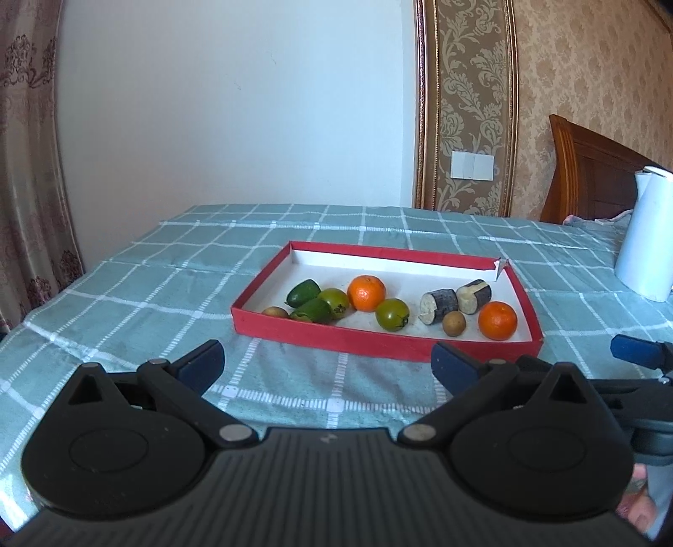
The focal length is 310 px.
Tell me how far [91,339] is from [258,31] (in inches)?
36.95

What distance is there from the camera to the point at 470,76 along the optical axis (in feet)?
2.636

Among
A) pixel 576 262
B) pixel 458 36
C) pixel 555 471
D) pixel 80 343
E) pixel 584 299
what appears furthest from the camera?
pixel 458 36

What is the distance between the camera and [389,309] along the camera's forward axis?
312 millimetres

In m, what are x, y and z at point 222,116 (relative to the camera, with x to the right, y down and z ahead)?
(-0.327, -0.463, 0.854)

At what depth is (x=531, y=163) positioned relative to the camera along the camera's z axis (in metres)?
1.009

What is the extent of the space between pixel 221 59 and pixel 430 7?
0.674m

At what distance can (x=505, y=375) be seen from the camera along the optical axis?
8.2 centimetres

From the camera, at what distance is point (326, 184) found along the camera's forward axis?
3.245 feet

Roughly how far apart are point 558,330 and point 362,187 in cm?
79.7

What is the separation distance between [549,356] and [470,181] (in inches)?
32.29

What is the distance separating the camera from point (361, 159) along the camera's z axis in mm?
967

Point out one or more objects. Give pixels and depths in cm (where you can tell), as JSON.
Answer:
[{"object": "red tray", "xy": [379, 341], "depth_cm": 27.3}, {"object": "wooden headboard", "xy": [589, 177], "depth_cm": 94.3}, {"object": "white kettle", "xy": [646, 236]}]

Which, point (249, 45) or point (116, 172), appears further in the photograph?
point (116, 172)

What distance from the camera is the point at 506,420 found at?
5.8 cm

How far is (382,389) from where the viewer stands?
253 millimetres

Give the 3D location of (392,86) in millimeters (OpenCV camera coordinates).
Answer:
(207, -580, 876)

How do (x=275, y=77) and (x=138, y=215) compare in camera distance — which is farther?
(x=138, y=215)
